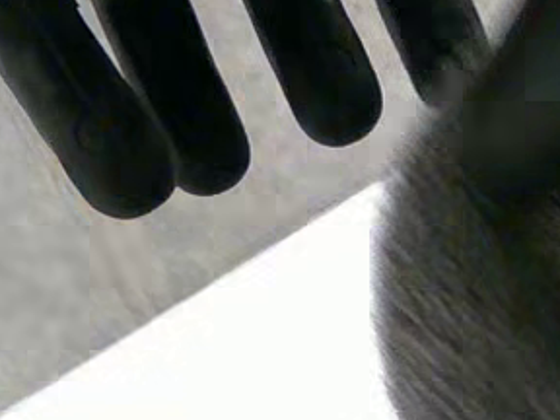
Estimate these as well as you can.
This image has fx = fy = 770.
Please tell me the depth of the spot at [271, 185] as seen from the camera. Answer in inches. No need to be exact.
26 in, roughly.
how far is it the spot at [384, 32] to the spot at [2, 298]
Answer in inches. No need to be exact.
roughly 15 in
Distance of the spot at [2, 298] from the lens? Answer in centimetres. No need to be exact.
Close to 56 cm.
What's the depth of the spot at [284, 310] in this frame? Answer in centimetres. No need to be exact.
That's 53 cm.
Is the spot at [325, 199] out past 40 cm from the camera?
yes
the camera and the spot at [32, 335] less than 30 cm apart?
no
